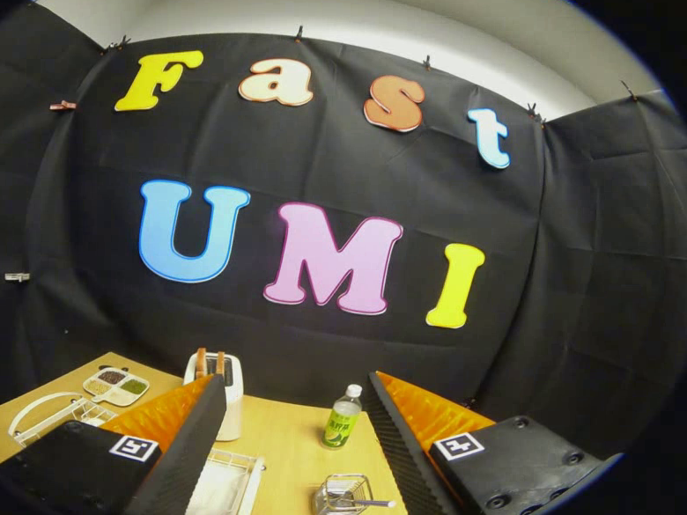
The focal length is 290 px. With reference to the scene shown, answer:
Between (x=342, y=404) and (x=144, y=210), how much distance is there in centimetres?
77.7

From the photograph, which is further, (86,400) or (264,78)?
(264,78)

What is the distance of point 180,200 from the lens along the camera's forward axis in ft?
2.283

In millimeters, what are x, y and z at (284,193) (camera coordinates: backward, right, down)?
(-753, -155, -201)

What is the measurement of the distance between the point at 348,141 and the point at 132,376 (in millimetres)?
968

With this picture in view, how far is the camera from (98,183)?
63.6 cm

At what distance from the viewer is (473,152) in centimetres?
86.4

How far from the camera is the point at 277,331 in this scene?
75.9cm

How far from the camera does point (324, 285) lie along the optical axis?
77.7cm

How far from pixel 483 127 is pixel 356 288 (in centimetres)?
81.4

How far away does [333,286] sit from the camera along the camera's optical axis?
0.782m

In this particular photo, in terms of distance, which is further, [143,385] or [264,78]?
[264,78]

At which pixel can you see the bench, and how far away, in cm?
[295,452], 48.0 cm

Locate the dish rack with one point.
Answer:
[224, 496]

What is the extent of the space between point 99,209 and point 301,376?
2.849 ft

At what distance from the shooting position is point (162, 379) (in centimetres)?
60.6

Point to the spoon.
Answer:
(366,503)

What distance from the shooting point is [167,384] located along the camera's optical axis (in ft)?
1.963

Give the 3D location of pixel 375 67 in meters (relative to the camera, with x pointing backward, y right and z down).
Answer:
(-0.786, 0.142, -0.749)
